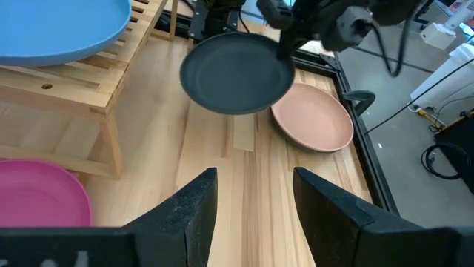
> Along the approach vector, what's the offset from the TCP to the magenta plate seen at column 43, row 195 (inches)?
Estimated 6.7 in.
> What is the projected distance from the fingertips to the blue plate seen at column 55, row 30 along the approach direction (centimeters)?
That'd be 18.8 cm.
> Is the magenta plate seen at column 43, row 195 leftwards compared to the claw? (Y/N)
Y
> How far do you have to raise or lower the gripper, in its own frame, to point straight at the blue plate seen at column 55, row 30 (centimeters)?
The up/down offset of the blue plate seen at column 55, row 30 from the tool axis, in the end effector's frame, is 7.1 cm up.
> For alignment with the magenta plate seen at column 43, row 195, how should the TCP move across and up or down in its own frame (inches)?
It's 10.4 in to the left and 5.1 in down.
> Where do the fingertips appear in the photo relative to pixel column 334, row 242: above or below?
The fingertips appear above pixel column 334, row 242 in the photo.
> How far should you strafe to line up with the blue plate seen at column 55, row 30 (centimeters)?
From here, 20.8 cm to the left.
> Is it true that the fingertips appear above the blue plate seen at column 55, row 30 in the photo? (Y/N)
N.
